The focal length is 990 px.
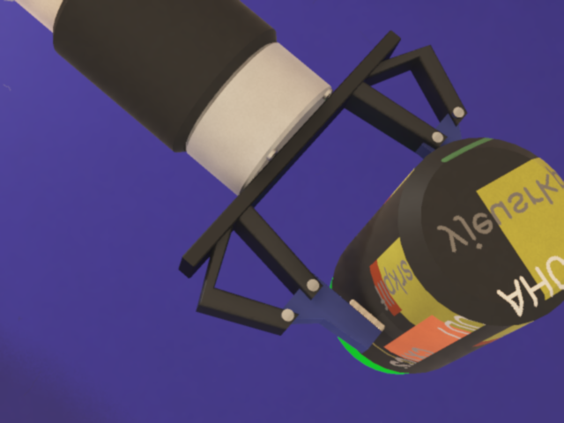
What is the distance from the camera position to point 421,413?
0.731 metres

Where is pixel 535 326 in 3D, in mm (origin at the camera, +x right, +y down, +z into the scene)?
(189, 86, 739)

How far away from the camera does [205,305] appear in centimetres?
35.8

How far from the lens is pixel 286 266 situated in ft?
1.203

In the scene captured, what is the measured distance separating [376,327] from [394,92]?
0.420 m

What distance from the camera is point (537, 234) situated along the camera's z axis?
329 mm

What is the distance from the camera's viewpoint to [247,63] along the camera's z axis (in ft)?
1.206

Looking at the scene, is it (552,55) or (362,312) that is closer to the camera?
(362,312)

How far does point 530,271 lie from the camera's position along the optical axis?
0.325m

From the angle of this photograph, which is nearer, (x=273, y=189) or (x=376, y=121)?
(x=376, y=121)

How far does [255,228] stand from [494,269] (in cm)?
9.3

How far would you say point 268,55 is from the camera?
373 millimetres

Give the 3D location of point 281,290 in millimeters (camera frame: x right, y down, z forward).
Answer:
(0, 59, 743)

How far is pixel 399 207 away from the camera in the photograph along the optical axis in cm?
33.0

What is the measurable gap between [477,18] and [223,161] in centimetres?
45.4

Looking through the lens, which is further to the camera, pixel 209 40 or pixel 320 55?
pixel 320 55

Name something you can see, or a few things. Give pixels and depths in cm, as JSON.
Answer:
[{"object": "jar", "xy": [457, 256], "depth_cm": 32.2}]

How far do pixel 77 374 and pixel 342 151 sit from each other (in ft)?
0.852
